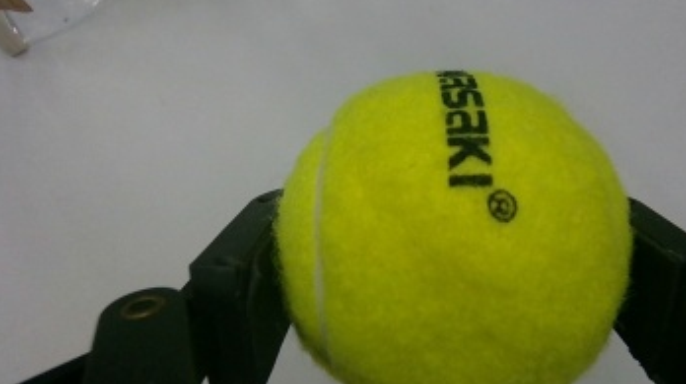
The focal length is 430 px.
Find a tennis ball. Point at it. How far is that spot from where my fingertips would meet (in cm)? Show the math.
Where the fingertips would meet: at (439, 215), depth ≈ 11.2 cm
Tennis ball: at (454, 237), depth ≈ 6.0 cm
Ahead = object depth - fingertip depth = 6.0 - 11.2 = -5.2 cm
Right of the fingertips ≈ -0.2 cm
Down from the fingertips ≈ 0.0 cm
Distance = √(ahead² + right² + down²) = √((-5.2)² + (-0.2)² + 0.0²) = 5.2 cm
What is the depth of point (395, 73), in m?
0.238
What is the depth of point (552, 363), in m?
0.063
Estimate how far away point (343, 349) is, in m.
0.065
